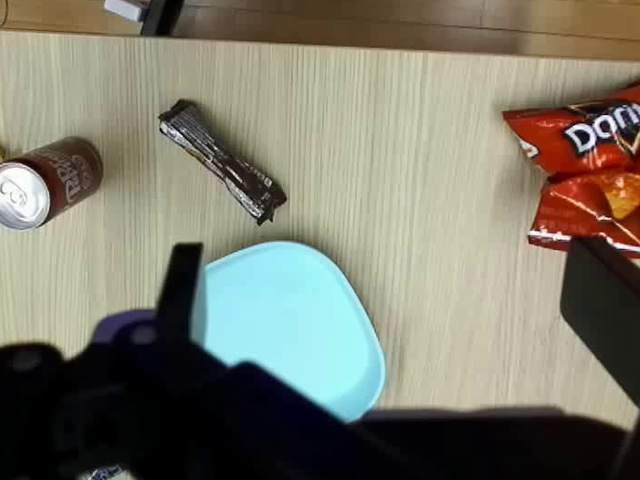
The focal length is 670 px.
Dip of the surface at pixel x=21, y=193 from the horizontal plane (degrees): 2
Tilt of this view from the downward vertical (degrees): 19
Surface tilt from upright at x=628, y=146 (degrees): 80
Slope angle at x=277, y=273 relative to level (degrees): 1
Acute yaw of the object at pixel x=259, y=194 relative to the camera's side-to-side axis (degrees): 44
